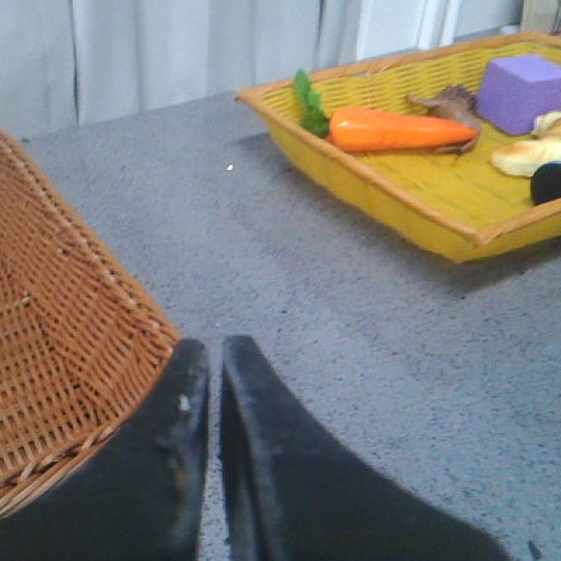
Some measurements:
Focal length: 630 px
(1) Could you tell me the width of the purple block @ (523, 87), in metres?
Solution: approximately 0.081 metres
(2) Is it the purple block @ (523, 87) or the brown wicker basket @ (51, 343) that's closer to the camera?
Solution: the brown wicker basket
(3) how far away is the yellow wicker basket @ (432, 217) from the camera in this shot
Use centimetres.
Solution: approximately 40.7 centimetres
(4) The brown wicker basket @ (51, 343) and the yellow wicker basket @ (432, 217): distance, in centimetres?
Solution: approximately 25.0 centimetres
